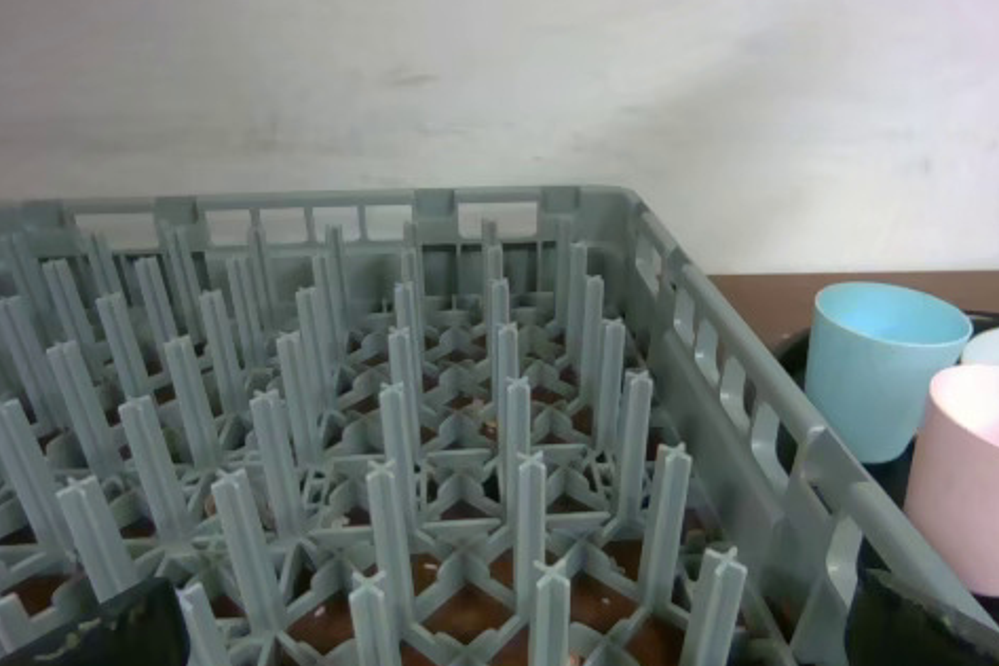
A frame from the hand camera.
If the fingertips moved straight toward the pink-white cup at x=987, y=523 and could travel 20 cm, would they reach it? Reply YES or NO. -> NO.
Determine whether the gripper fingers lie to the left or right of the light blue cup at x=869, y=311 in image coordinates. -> Left.
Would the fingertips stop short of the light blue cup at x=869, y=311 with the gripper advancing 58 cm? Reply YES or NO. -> NO.
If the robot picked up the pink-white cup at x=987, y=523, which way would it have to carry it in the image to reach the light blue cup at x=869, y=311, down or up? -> Up.
